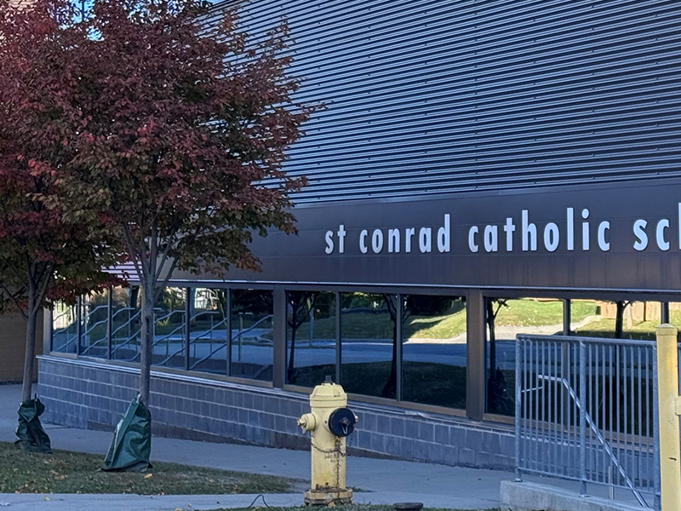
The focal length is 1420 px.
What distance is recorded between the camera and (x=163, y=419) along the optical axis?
20145 mm

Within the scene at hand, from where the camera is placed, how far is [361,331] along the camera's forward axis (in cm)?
1634

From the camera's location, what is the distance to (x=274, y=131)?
14.2 metres

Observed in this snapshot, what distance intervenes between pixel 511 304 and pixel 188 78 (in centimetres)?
382

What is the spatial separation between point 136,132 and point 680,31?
4930mm

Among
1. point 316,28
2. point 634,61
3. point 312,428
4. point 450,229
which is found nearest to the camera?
point 312,428

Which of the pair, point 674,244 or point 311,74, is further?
point 311,74

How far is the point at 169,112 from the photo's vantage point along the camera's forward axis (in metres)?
13.3

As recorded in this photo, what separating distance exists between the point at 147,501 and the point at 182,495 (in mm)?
662

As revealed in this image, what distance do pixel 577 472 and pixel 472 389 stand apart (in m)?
5.02

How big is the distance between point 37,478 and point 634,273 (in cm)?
531

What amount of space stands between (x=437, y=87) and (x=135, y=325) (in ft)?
26.1

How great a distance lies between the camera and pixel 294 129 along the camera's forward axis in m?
14.4

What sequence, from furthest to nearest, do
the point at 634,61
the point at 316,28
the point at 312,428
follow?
the point at 316,28 → the point at 634,61 → the point at 312,428

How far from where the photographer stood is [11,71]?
14.0m

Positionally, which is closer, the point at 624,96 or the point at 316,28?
the point at 624,96

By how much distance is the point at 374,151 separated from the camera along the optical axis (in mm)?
16016

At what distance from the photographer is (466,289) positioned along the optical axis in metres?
14.5

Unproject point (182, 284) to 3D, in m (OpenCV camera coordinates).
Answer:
(-2.17, 0.40, 20.08)

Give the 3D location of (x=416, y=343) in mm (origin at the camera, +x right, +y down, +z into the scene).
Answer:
(829, 961, 15458)

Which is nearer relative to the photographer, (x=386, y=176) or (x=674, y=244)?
(x=674, y=244)

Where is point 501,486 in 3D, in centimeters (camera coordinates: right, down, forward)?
(116, 166, 1013)

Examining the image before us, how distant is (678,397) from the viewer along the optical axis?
6.75 metres
